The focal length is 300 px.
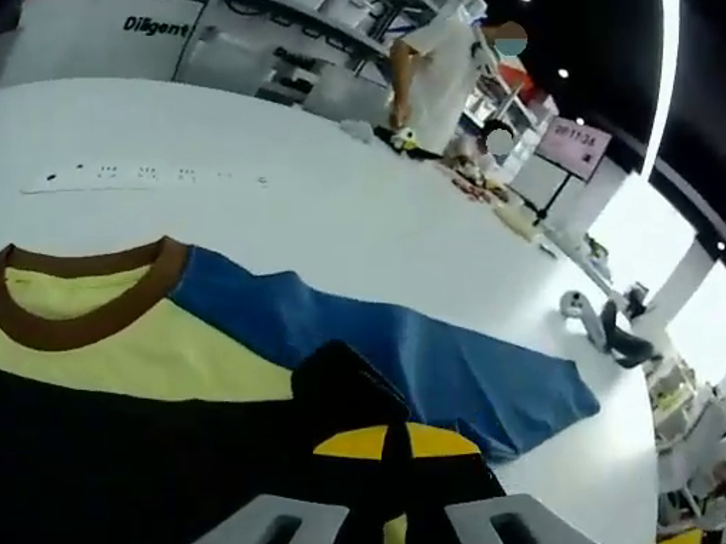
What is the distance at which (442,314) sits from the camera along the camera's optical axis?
0.258m

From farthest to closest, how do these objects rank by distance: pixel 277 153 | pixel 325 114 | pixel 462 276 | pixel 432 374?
1. pixel 325 114
2. pixel 277 153
3. pixel 462 276
4. pixel 432 374

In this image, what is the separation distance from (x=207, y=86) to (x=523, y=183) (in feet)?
14.364

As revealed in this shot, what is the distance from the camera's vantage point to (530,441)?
17.2 centimetres

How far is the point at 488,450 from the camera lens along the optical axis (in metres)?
0.141

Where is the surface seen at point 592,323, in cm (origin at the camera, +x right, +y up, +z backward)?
(43.3, -9.2, -44.9)

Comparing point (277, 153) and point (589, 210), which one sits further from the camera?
point (589, 210)

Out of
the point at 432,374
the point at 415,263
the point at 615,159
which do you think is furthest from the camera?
the point at 615,159

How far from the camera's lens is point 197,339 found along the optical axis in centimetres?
12.9

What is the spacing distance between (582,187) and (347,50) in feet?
14.841

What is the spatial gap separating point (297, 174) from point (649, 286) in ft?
18.512

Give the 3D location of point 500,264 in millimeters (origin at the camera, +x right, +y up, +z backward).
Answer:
(236, 15, -484)

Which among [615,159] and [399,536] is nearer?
[399,536]

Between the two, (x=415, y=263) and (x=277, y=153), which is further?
(x=277, y=153)

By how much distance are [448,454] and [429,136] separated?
132.4 cm

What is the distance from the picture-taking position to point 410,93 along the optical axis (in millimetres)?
1092

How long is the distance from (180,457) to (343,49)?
115.00 inches

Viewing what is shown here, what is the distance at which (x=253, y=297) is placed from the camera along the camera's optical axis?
0.164m

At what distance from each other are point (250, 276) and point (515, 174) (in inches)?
195.05

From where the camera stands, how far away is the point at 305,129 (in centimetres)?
60.9

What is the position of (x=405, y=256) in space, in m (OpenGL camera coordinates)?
(0.044, 0.017, -0.318)

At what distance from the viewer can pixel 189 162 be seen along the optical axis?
0.264m

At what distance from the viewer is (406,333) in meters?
0.199
